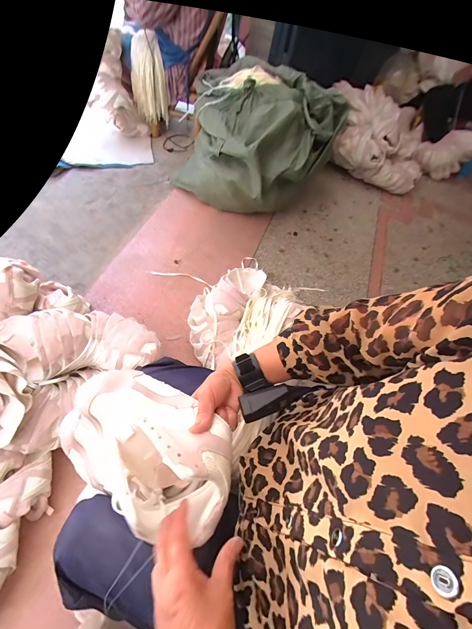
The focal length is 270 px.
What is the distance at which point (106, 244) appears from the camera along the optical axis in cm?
115.7

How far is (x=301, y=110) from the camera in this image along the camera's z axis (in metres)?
1.01

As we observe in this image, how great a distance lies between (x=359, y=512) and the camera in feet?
0.61

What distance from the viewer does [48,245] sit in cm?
111.1

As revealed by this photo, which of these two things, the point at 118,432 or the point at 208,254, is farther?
the point at 208,254

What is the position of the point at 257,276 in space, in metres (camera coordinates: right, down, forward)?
(0.087, -0.158, 1.107)

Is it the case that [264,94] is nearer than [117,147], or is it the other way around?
[264,94]

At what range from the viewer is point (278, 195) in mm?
1247

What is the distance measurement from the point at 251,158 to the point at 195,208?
1.315 feet

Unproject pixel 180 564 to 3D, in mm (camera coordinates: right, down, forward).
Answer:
(-53, 237, 255)

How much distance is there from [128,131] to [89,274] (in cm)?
91.8

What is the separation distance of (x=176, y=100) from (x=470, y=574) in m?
1.84

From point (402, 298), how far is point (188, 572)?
0.34 m

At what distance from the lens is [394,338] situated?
0.895ft

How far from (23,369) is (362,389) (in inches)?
31.69

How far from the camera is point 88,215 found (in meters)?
1.20

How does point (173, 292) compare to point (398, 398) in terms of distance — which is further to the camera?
point (173, 292)

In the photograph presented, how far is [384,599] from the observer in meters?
0.15

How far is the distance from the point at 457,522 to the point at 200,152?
1366 mm

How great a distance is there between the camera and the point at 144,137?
59.99 inches

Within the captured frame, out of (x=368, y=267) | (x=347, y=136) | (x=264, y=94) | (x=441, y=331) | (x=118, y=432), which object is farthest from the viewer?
(x=347, y=136)

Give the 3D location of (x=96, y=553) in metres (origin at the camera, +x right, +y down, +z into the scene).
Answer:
(-0.176, 0.302, 0.339)

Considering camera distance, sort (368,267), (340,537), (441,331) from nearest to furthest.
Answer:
(340,537) → (441,331) → (368,267)
